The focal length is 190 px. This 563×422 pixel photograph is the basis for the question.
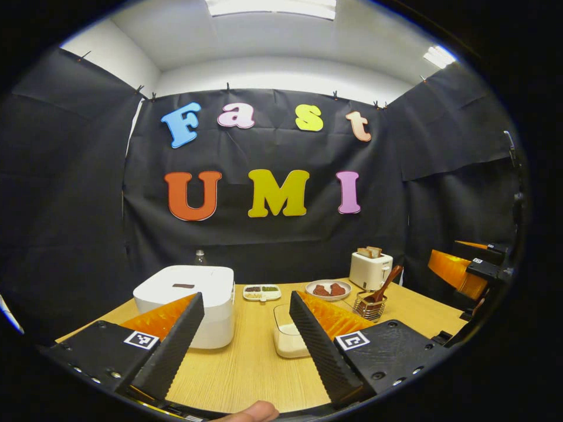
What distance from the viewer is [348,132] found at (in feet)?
3.294

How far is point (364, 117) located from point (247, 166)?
892mm

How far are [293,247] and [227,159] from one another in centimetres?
62.2

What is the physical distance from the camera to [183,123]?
34.07 inches

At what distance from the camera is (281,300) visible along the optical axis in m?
0.628

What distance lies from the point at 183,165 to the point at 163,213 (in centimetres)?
31.0

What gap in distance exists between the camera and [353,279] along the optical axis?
2.473 feet

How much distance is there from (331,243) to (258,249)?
15.67 inches

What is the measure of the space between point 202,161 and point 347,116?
94.8cm

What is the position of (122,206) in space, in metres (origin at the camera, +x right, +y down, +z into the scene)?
(-0.834, -0.032, 0.727)

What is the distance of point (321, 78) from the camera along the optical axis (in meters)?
1.137

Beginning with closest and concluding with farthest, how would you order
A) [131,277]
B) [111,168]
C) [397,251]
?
1. [111,168]
2. [131,277]
3. [397,251]

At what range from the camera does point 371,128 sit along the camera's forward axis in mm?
1040

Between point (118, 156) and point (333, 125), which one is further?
point (333, 125)

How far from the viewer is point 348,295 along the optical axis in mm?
639

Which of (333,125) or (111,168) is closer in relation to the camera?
(111,168)

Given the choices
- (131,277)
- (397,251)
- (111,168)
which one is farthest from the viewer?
(397,251)

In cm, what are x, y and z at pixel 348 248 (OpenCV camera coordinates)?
(38.0, 23.7, 99.3)

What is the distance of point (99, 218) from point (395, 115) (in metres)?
1.915

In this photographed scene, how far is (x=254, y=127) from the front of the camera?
0.942 metres

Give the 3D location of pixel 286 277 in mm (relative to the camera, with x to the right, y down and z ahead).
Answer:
(36, 407, 956)

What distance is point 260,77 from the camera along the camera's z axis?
3.554 ft
